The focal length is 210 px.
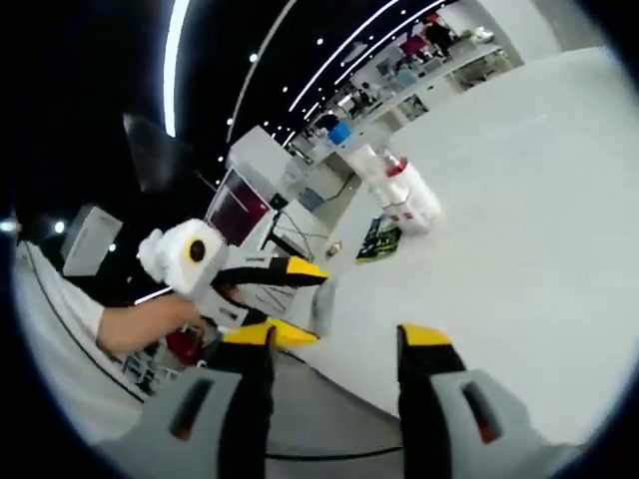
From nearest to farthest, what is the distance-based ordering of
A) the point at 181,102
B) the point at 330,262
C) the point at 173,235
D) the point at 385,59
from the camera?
the point at 173,235 → the point at 330,262 → the point at 181,102 → the point at 385,59

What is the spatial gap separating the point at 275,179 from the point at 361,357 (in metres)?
4.436

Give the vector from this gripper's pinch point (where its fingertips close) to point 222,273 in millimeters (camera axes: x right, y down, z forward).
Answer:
(-133, -11, 73)

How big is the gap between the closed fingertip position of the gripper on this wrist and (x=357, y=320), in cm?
23.6

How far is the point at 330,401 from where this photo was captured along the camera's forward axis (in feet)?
0.794

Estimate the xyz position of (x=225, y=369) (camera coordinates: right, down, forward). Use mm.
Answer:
(-43, 54, 61)

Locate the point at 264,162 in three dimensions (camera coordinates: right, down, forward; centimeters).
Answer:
(-152.1, -156.3, 420.2)

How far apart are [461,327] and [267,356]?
221 mm

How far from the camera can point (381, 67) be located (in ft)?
12.163

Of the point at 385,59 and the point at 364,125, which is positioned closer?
the point at 364,125

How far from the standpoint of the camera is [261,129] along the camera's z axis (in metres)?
4.215

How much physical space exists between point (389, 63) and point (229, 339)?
18.146 ft

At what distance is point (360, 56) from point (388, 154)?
18.112 feet

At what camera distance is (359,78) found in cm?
404.0

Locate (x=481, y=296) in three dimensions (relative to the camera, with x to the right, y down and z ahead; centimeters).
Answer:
(17.9, 7.7, 19.7)

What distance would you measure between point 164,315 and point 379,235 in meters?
0.454

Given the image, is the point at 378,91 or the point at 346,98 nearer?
the point at 378,91

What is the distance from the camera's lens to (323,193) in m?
4.004

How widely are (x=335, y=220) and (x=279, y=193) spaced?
1.810m

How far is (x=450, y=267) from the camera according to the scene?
266mm

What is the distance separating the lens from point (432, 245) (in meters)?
0.324

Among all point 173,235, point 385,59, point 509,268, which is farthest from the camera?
point 385,59

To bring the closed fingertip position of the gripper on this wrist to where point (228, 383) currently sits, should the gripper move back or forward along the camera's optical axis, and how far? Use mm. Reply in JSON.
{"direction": "back", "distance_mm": 75}

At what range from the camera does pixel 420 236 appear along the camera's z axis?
365 mm

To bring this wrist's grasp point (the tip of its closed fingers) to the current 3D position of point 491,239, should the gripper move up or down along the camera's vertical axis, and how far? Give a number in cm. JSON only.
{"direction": "up", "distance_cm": 4.6}

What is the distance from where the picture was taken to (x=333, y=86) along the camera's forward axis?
4307 millimetres

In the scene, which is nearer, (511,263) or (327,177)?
(511,263)
